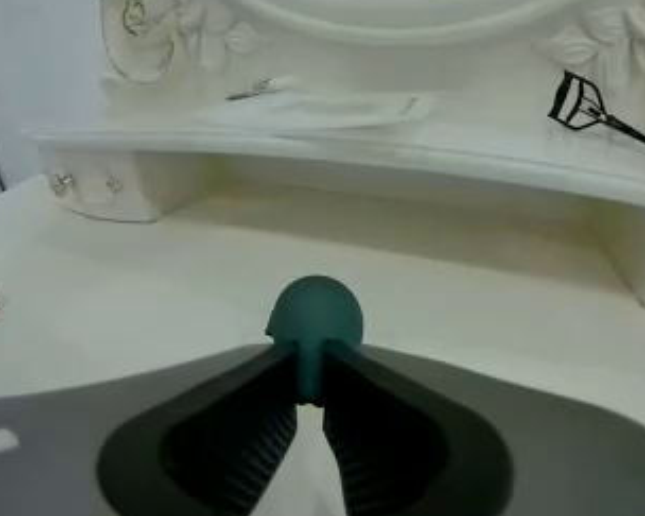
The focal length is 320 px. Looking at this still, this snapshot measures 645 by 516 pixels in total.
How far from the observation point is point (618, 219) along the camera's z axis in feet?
0.64

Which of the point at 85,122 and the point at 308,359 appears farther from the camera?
the point at 85,122

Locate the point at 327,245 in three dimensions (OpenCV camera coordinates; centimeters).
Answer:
(0.4, -0.9, 24.3)

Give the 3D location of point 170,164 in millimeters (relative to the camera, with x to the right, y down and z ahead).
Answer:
(-138, -80, 264)

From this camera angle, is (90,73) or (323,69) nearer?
(323,69)

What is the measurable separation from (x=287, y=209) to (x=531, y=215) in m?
0.22

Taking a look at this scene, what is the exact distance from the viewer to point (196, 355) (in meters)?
0.17

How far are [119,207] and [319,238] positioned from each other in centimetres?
18.0

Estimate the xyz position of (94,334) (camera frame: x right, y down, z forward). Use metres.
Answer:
(-0.136, 0.052, 0.174)

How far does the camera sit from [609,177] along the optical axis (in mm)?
126

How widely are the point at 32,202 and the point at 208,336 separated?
1.071 ft

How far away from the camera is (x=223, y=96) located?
27.7 cm

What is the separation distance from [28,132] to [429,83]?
0.40 metres

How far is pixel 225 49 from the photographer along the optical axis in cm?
25.2

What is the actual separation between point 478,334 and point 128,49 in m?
0.42

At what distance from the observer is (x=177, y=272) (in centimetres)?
21.9

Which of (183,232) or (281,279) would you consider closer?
(281,279)

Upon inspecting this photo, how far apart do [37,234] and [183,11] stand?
264mm

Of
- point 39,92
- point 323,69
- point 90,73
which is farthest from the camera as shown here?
point 39,92

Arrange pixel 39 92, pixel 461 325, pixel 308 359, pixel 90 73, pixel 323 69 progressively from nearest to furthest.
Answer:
pixel 308 359 → pixel 461 325 → pixel 323 69 → pixel 90 73 → pixel 39 92

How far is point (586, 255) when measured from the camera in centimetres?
21.2

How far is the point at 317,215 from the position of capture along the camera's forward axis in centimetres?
27.4

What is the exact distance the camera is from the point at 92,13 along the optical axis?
0.978 feet
